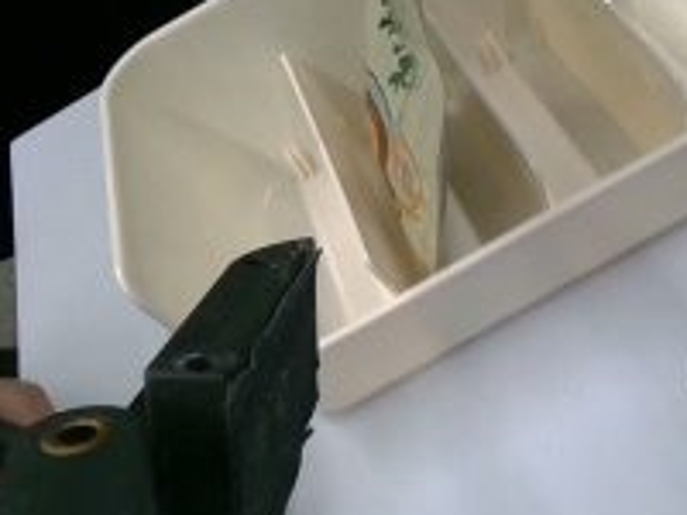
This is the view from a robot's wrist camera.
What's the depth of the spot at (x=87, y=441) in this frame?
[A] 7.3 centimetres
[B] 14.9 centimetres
A
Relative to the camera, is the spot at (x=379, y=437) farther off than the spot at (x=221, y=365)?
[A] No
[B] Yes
B
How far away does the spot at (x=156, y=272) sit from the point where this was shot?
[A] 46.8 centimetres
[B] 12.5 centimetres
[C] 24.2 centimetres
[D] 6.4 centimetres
C
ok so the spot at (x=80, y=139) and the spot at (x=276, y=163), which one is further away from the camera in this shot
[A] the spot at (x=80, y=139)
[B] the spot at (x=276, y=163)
A
